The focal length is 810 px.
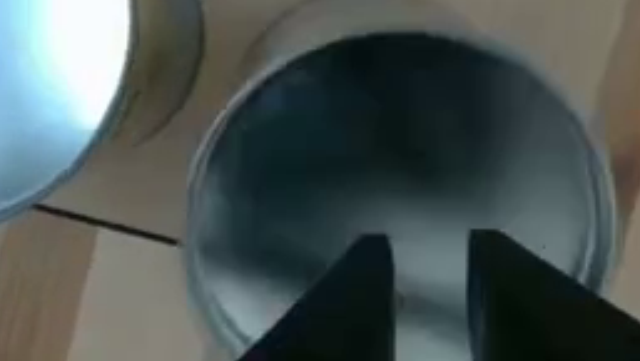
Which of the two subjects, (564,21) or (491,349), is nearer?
(491,349)

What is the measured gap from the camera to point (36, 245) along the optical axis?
0.887 ft

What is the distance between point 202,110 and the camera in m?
0.223

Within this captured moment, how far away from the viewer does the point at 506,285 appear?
8.7cm

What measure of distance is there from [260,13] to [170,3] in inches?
2.23

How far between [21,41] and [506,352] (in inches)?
3.36

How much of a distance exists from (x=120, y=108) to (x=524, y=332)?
0.244ft

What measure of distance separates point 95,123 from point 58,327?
0.555 feet

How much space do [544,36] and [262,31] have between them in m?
0.078

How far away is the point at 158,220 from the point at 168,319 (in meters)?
0.060

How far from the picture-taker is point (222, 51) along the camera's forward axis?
0.220 m

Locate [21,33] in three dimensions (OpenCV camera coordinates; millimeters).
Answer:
(-46, -23, 124)

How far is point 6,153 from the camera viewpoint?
0.411ft

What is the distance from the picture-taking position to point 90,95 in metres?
0.124

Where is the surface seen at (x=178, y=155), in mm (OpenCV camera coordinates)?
(-39, -7, 225)

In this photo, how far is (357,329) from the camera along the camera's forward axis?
0.250 feet

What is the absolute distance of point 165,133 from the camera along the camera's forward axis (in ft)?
0.733

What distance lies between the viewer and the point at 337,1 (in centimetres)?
20.6

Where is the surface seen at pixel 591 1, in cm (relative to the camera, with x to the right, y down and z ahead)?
(7.6, -5.0, 22.0)
